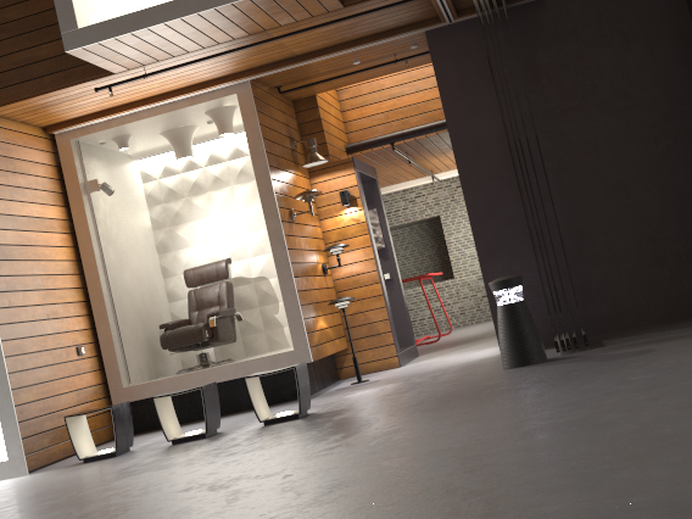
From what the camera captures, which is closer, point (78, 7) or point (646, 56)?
point (78, 7)

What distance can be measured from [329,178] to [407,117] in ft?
5.80

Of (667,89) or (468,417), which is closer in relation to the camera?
(468,417)

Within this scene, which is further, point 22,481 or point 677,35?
point 677,35

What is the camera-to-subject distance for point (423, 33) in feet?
32.9

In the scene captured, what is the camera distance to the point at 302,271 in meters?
10.4

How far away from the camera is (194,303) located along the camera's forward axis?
11.4m

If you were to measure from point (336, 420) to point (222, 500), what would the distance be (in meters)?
2.48

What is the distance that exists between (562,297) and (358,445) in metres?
4.39

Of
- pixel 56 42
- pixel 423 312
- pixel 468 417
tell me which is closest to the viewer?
pixel 468 417

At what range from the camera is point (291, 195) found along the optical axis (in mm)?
10671

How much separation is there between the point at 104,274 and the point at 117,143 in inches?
53.9

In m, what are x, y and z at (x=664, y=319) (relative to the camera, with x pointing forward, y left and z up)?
(9.45, -2.77, -0.52)

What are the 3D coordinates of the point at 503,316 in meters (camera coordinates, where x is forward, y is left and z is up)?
(8.30, -1.21, -0.43)

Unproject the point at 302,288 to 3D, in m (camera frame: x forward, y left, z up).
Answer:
(10.22, 0.41, -0.27)

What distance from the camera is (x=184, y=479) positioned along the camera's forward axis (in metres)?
5.92

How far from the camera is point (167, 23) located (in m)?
7.93

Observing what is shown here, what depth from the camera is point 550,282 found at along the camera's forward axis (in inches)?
352

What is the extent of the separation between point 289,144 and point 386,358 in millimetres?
2509

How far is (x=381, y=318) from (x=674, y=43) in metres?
4.11

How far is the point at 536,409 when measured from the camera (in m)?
5.49

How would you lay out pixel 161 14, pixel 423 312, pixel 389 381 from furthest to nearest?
pixel 423 312 > pixel 389 381 > pixel 161 14

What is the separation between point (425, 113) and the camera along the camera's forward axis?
12.9 metres
